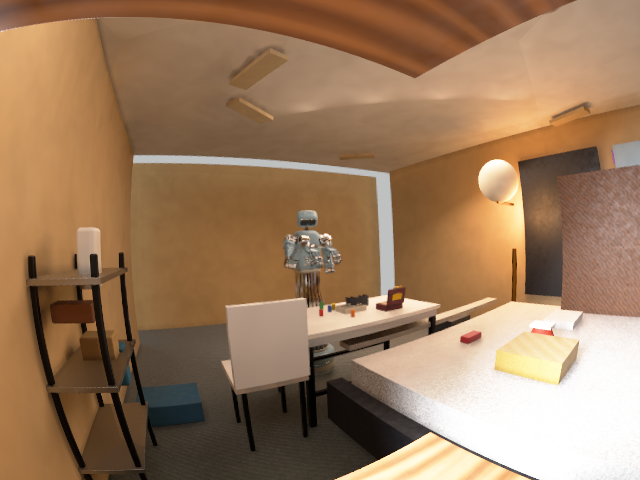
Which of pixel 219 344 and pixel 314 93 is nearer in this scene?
pixel 314 93

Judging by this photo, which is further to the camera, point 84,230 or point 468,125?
point 468,125

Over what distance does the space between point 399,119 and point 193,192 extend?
3.29m

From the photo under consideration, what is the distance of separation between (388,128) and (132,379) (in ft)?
12.72

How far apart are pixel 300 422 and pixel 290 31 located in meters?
2.16

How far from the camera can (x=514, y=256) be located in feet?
9.67

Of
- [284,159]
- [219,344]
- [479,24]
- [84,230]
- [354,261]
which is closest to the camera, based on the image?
[479,24]

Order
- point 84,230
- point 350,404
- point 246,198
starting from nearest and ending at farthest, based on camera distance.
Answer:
point 84,230
point 350,404
point 246,198

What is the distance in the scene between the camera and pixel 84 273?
0.93 meters

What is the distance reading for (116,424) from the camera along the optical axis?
42.95 inches

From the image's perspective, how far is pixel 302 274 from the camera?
268.0 centimetres

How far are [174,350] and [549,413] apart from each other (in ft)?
12.13

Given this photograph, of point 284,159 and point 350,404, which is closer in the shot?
point 350,404

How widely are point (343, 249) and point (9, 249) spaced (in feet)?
17.50

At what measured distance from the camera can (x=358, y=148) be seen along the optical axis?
398.2 centimetres

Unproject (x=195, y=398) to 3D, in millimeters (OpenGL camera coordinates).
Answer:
(-893, -1137, -1770)

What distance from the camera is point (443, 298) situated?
14.163 feet

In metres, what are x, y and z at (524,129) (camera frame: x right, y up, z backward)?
(2.556, 1.381, -2.880)

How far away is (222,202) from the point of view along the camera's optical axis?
4.63 m

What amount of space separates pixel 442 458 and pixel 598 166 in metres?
3.54

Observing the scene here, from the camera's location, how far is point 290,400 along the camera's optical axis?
213.0 cm

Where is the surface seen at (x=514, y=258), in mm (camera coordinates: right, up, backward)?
(2296, -218, -2948)

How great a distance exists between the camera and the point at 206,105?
239.9cm
